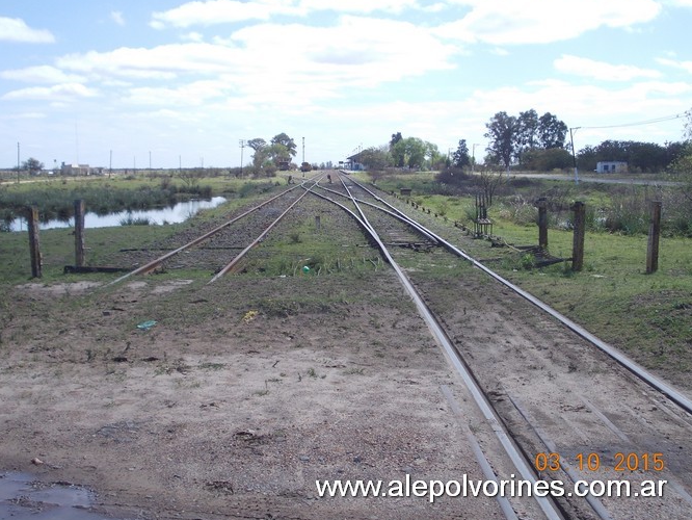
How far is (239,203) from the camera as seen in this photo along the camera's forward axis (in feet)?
148

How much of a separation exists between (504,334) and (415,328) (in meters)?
1.20

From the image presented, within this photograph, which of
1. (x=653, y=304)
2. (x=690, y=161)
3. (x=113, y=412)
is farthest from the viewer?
(x=690, y=161)

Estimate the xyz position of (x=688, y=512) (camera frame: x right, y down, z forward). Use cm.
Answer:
(222, 163, 496)

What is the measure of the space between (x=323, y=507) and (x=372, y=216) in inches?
1063

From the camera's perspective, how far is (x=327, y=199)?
45256mm

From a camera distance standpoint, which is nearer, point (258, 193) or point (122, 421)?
point (122, 421)

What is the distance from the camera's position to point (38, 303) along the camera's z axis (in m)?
12.1

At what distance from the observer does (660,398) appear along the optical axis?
24.0 ft

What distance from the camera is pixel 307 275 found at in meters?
15.6

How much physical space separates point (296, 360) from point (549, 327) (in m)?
3.76

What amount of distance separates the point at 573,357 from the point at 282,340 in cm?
353

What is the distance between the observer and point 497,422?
6.56m

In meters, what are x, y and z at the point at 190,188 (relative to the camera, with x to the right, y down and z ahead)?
(-14.33, -6.57, 70.19)

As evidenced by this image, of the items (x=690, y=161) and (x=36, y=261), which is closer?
(x=36, y=261)

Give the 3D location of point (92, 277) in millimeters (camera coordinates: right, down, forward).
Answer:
(-5016, 340, 15081)

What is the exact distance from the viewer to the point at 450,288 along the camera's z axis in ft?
45.0

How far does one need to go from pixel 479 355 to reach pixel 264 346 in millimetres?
2595

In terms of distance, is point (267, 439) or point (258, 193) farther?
point (258, 193)

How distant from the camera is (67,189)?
6532cm

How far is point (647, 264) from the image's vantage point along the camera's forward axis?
50.0 feet

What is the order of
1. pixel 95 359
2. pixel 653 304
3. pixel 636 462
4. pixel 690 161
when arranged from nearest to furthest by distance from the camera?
pixel 636 462
pixel 95 359
pixel 653 304
pixel 690 161

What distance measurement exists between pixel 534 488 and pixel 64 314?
7989mm
